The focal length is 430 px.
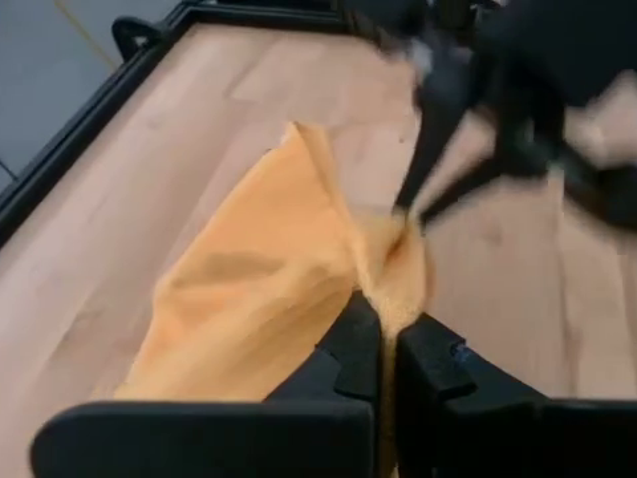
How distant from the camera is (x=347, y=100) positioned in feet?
1.730

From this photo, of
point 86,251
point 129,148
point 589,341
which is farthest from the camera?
point 129,148

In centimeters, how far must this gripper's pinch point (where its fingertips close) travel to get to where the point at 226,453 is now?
7.6

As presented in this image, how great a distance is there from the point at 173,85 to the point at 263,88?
0.402ft

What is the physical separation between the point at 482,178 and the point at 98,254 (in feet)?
1.153

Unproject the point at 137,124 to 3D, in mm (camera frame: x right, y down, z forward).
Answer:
(-217, -138, 524)

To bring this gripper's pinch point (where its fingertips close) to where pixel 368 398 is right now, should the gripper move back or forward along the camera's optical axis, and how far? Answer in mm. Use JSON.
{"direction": "back", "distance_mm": 50}

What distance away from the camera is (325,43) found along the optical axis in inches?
24.15

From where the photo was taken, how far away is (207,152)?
19.07 inches

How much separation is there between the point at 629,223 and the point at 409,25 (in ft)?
0.434

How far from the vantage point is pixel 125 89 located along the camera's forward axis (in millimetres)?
559

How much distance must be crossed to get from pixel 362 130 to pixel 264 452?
0.478 m

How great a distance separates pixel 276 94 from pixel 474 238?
307 mm

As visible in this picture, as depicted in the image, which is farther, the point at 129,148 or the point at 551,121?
the point at 129,148

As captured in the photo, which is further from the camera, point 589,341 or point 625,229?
point 589,341

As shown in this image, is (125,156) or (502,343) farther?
(125,156)

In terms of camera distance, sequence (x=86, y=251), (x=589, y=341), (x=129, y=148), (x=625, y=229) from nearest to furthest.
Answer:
(x=625, y=229)
(x=589, y=341)
(x=86, y=251)
(x=129, y=148)

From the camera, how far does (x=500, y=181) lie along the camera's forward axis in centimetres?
20.4

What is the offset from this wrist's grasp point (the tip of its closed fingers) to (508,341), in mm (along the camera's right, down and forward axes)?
(133, 58, 215)

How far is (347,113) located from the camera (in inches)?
20.10

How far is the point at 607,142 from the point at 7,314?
1.994ft

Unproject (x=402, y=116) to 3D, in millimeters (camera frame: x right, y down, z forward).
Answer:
(99, -143, 501)

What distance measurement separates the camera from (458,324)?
0.335 meters

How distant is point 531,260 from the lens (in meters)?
0.366

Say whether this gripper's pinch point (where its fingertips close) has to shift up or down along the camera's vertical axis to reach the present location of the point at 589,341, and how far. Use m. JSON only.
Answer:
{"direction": "down", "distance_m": 0.058}

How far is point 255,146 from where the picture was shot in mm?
484

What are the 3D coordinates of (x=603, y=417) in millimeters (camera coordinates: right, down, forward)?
(23, 15, 34)
